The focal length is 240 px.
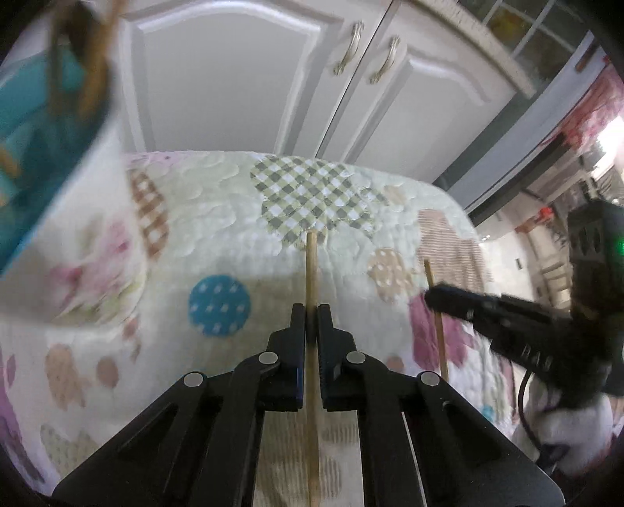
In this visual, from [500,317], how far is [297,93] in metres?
0.418

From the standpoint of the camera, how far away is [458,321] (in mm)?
198

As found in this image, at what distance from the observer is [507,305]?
0.444 feet

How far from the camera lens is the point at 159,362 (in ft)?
0.386

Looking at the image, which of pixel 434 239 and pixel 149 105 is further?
pixel 149 105

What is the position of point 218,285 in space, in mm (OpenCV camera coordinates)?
(-60, 20, 151)

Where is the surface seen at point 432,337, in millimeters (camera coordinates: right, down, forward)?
(109, 73, 183)

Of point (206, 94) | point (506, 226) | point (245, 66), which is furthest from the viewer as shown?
point (506, 226)

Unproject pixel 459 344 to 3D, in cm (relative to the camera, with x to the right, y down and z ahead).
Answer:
(14.5, 8.6, 18.7)

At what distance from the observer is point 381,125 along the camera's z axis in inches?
17.82

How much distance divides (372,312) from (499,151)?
66.7 cm

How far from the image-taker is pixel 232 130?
387 mm

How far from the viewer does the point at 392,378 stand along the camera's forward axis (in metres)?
0.067

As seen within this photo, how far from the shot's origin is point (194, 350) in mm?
129

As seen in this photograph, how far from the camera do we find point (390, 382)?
0.065 m

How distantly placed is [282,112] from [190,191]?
0.973 feet

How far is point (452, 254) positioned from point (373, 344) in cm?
14.6

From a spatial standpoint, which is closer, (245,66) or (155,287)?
(155,287)

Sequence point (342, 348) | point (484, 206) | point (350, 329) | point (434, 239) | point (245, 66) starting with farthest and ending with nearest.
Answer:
point (484, 206), point (245, 66), point (434, 239), point (350, 329), point (342, 348)

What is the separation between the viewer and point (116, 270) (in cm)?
8.7

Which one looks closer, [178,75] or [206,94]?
[178,75]

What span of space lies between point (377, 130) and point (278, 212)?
0.407 metres

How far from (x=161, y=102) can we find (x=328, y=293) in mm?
393
